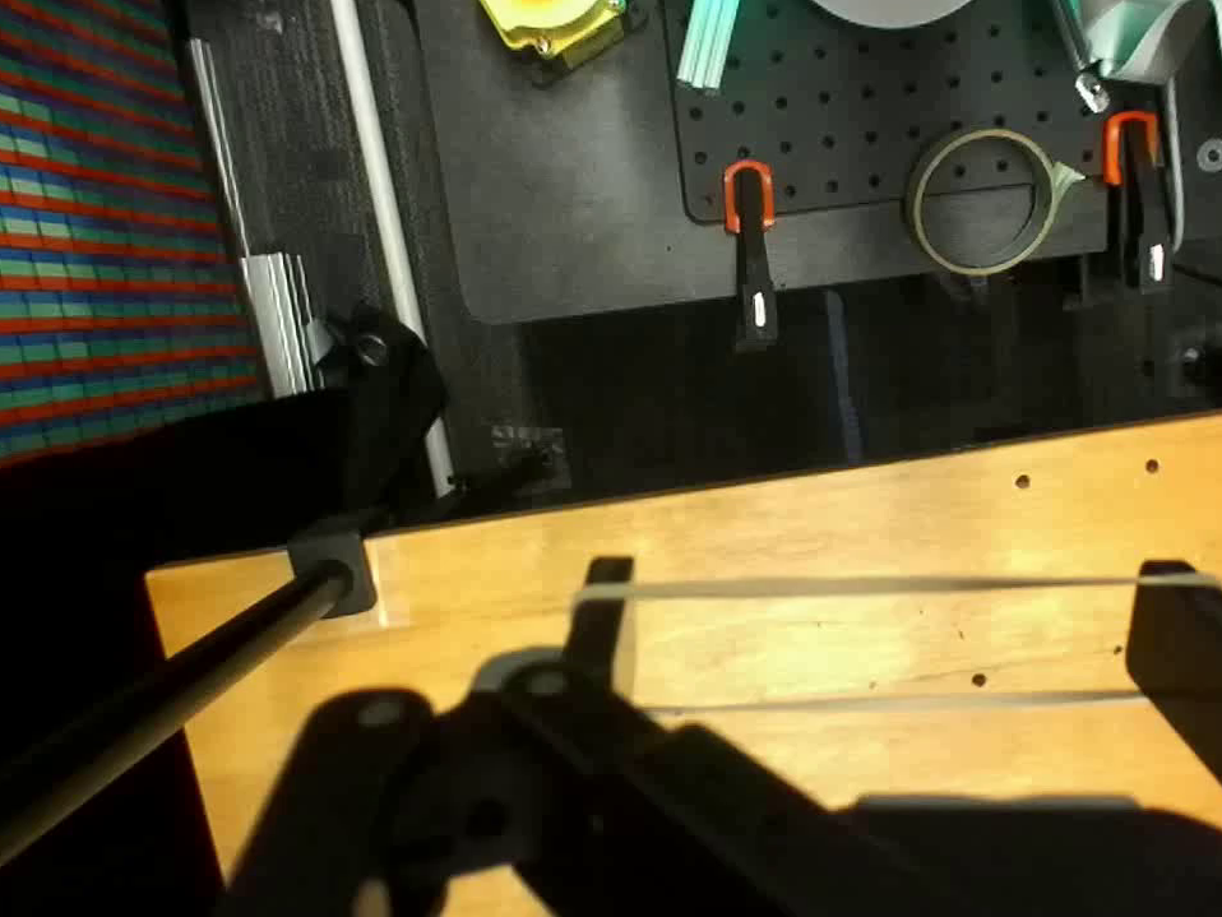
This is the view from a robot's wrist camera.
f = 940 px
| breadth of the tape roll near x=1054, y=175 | 8.8 centimetres |
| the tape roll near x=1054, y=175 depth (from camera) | 55.5 centimetres |
